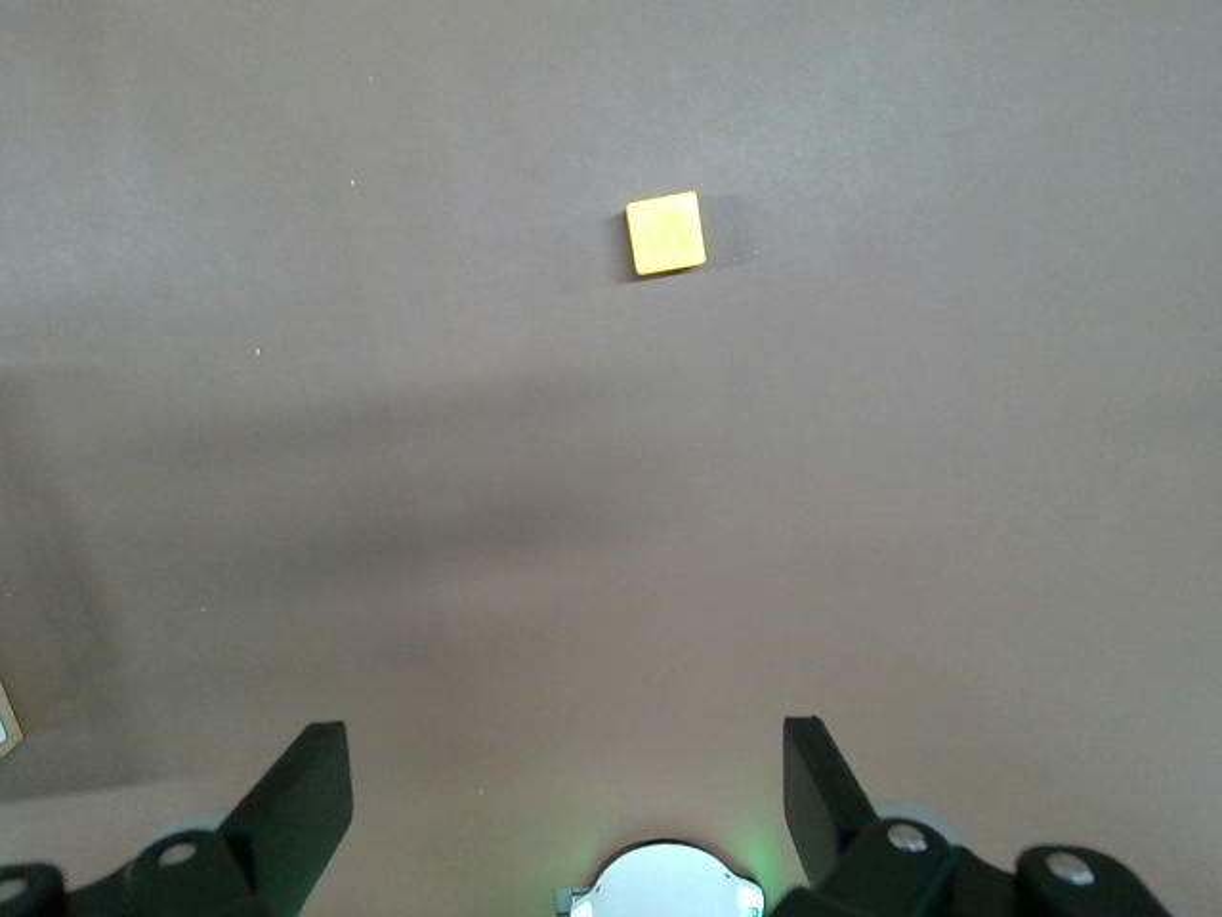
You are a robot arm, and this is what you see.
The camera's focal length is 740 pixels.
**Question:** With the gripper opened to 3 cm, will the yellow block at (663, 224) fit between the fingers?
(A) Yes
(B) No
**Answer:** (B) No

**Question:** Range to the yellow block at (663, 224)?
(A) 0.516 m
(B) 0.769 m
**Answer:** (A) 0.516 m

